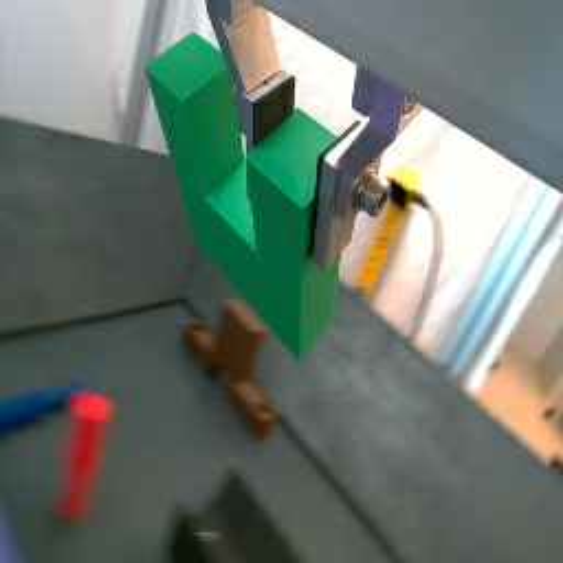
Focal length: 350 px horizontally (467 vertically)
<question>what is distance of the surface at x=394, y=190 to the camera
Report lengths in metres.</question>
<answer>0.564 m</answer>
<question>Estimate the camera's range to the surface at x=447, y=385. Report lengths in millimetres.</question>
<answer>502 mm</answer>
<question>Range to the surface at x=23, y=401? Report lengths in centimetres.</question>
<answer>34.5 cm</answer>
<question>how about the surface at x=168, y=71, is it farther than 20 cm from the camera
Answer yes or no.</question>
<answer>No</answer>
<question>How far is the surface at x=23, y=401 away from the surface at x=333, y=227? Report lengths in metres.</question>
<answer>0.370 m</answer>
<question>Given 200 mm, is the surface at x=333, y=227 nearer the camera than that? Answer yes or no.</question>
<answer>Yes</answer>
